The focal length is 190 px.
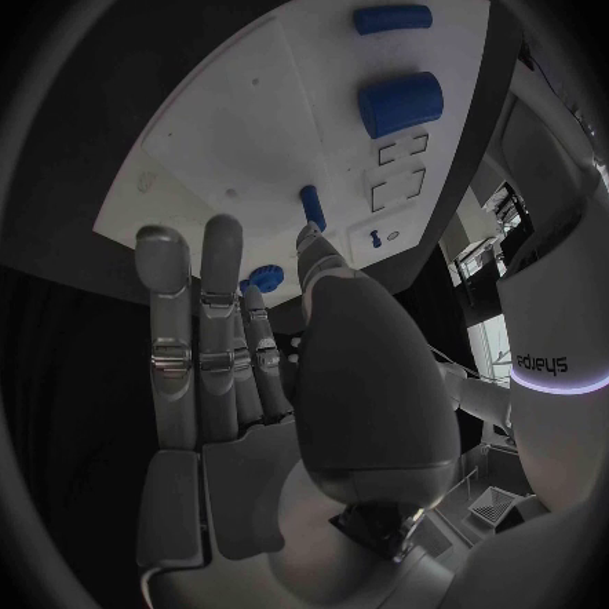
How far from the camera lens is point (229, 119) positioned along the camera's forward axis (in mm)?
91

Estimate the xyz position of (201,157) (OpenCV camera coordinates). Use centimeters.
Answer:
(-7.2, -8.5, 10.4)

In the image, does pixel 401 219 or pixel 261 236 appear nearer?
pixel 261 236

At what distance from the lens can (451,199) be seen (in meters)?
0.247

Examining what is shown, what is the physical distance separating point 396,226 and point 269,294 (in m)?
0.263

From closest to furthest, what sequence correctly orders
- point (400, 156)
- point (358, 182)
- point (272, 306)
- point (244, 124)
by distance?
point (244, 124)
point (400, 156)
point (358, 182)
point (272, 306)

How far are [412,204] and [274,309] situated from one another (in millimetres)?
379

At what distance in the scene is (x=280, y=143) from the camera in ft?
0.391

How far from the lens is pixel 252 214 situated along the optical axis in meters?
0.172

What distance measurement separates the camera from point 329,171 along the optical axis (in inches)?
6.68

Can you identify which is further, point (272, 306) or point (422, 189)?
point (272, 306)

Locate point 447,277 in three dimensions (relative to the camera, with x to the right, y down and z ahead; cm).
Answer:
(114.7, -18.2, 123.0)

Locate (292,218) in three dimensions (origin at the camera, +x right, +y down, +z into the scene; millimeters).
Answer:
(-13, -77, 197)

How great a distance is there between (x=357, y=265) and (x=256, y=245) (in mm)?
230

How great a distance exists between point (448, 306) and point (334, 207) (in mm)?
1479

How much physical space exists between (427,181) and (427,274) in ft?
4.449

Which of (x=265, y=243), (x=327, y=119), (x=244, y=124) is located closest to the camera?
(x=244, y=124)

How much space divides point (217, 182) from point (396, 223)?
0.260 m

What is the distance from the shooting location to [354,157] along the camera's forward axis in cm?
16.0

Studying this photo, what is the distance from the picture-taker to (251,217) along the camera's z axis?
17.6 centimetres

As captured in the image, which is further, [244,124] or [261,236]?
[261,236]

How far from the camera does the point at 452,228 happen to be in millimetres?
1115

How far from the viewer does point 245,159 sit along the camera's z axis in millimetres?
120
